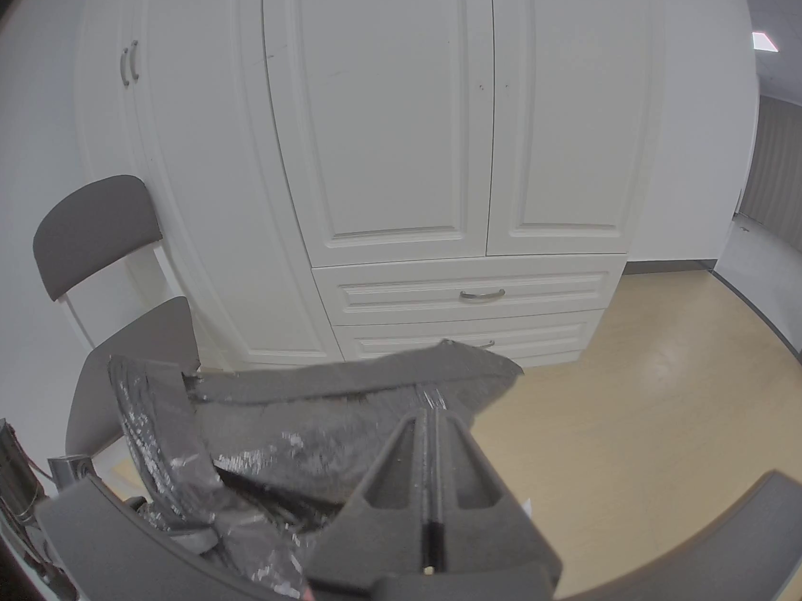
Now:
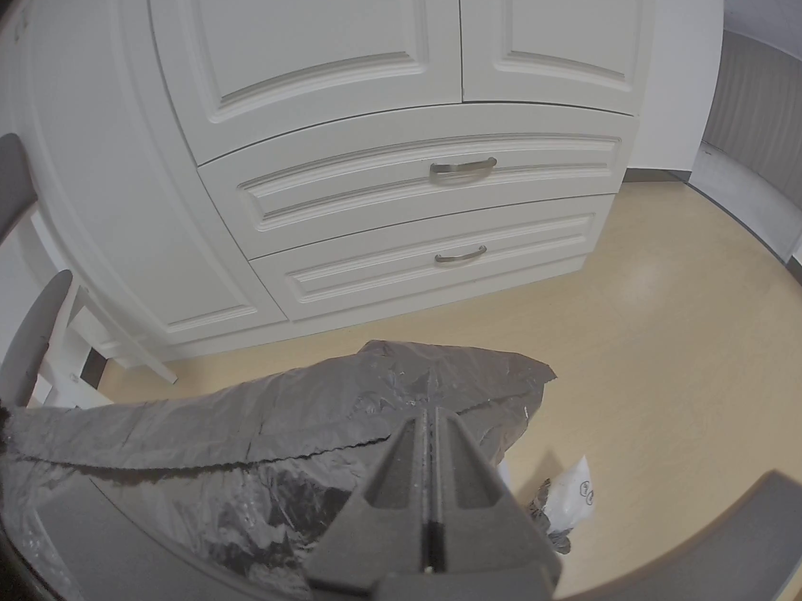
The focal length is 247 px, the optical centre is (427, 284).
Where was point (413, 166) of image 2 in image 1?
[448, 291]
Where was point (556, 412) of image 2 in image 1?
[525, 469]
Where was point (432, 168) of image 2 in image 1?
[461, 294]
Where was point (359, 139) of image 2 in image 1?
[417, 273]
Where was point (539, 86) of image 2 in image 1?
[541, 243]
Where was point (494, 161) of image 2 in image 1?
[504, 291]
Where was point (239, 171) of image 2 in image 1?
[338, 278]
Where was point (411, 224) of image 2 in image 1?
[443, 323]
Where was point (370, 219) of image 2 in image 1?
[416, 317]
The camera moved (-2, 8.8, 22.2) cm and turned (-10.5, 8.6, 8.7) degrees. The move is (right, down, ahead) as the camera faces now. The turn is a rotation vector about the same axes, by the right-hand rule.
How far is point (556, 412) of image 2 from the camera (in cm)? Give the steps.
Same point in image 1: (525, 469)
Lens distortion: too large to triangulate
Depth by eye ≈ 41.3 cm
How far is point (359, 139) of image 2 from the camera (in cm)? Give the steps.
Same point in image 1: (417, 273)
Lens distortion: too large to triangulate
Depth by eye ≈ 30.4 cm
